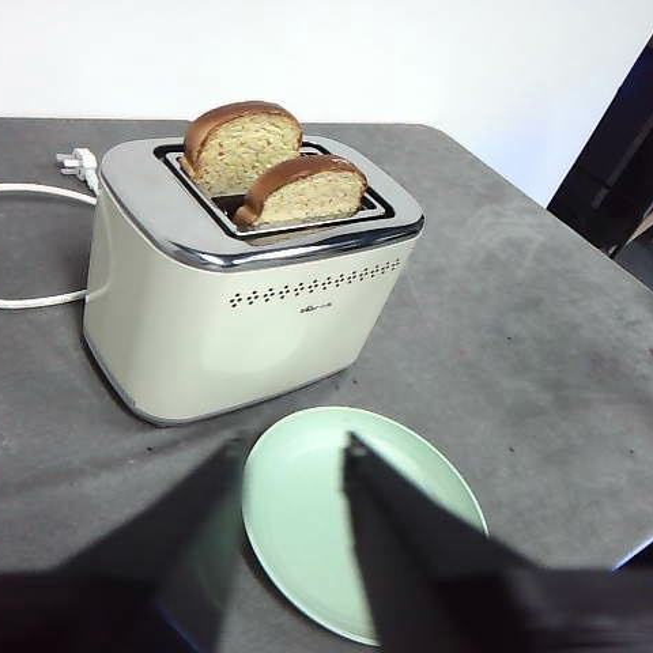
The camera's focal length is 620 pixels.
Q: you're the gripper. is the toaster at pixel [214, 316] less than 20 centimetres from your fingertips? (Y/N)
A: N
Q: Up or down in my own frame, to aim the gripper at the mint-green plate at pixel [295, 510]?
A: down
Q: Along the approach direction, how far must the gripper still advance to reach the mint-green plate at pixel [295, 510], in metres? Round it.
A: 0.28 metres
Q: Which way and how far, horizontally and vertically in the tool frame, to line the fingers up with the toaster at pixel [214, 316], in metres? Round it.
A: 0.05 metres to the left / 0.06 metres down
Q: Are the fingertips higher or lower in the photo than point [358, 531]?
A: higher
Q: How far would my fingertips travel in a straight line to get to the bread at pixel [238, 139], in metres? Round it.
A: 0.36 metres
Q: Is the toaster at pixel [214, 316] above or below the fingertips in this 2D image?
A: above
